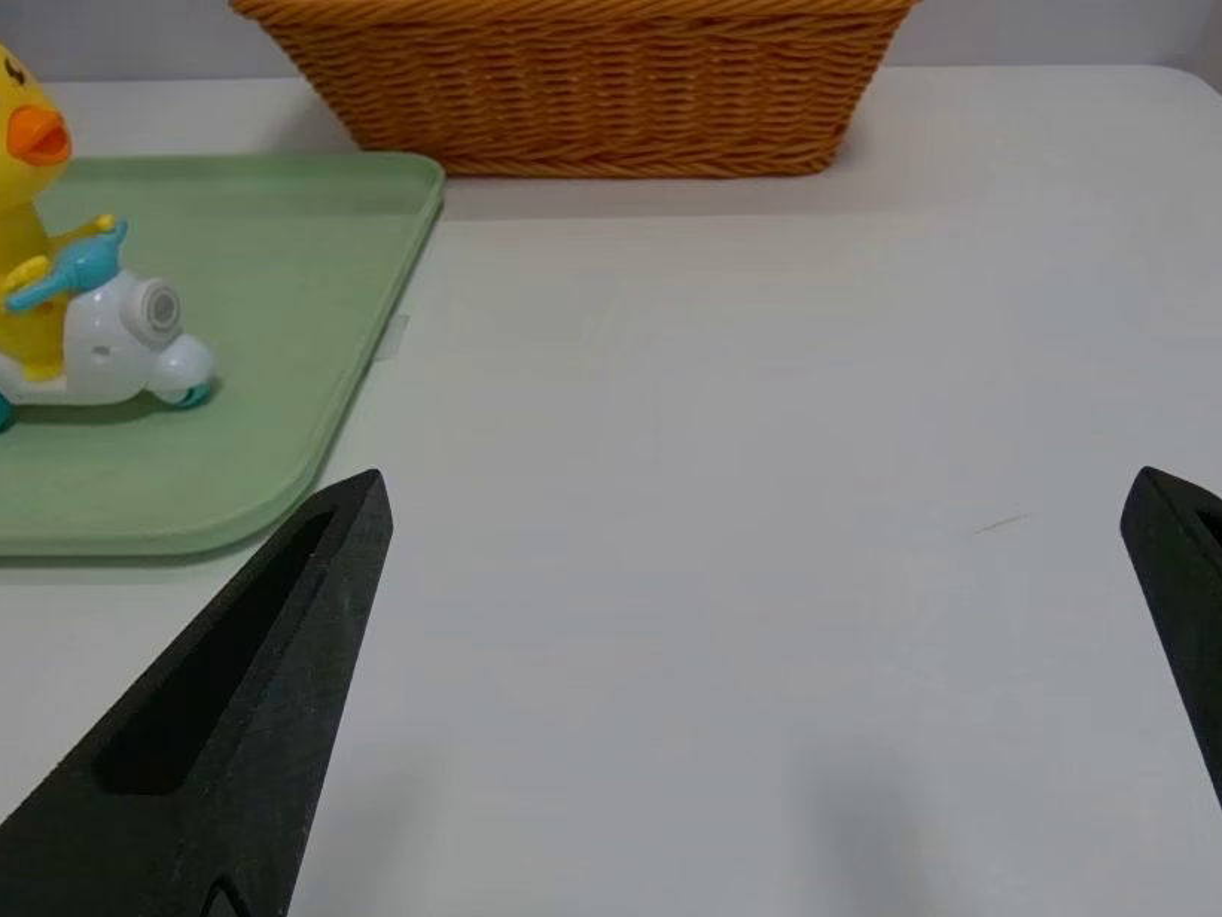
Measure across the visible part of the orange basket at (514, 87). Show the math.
Physical size ≈ 23.9 cm
Edges: (316, 88), (864, 88)
Apparent size = 864 - 316 = 548 px
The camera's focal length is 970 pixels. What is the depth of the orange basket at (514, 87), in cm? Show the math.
Depth = focal length · physical size / apparent size = 970 · 23.9 / 548 = 42.3 cm
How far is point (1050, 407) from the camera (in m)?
0.312
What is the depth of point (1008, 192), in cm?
43.5
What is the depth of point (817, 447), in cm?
29.9
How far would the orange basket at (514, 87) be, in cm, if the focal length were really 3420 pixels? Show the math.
Depth = focal length · physical size / apparent size = 3420 · 23.9 / 548 = 149.2 cm
